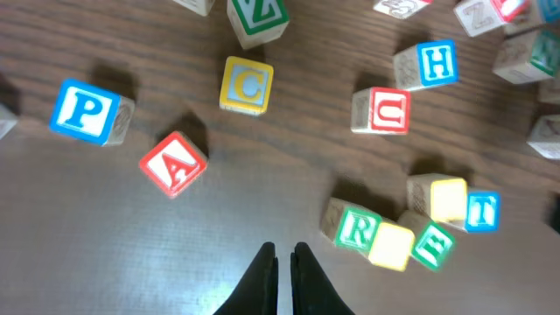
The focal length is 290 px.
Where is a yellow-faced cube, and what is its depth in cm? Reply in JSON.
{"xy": [248, 75], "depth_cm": 17.5}
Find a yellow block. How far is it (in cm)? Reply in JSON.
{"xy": [394, 241], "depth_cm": 20.6}
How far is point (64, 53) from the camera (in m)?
0.180
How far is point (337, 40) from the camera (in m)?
0.217
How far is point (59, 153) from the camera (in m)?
0.183
